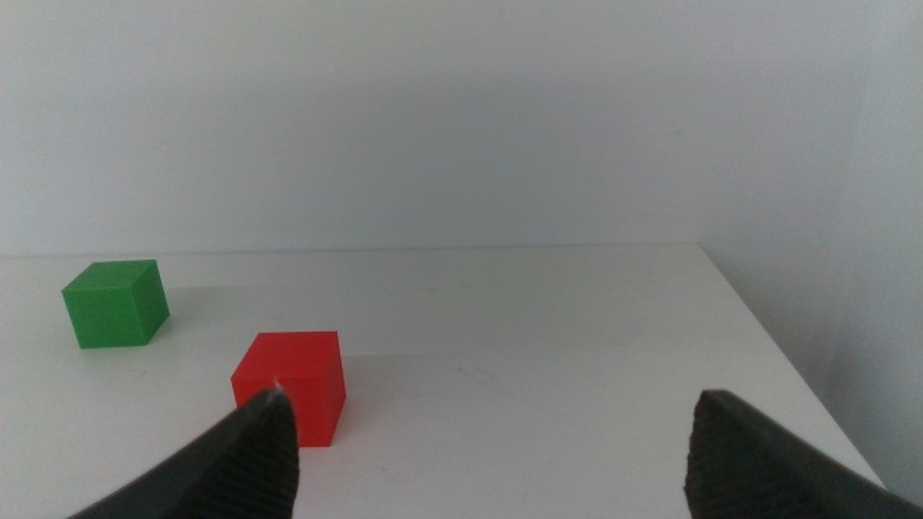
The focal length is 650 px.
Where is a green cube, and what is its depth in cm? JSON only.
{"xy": [117, 304], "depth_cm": 49.5}
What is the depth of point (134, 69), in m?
0.62
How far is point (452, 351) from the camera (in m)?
0.48
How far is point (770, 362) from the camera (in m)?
0.47
